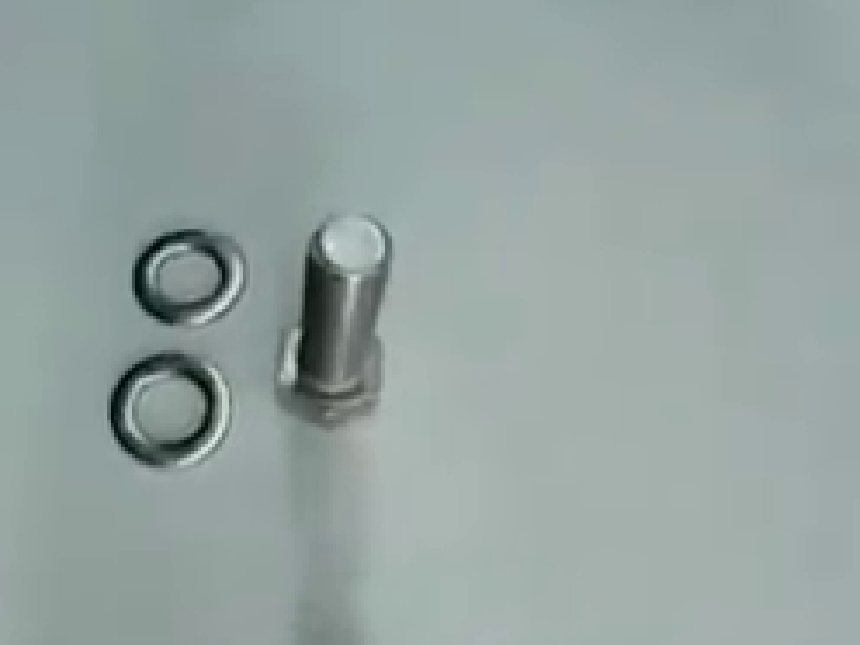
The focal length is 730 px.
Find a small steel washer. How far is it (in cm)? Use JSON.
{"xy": [195, 244], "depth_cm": 23.8}
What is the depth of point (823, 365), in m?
0.238
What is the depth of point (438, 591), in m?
0.192
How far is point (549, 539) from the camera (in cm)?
20.1
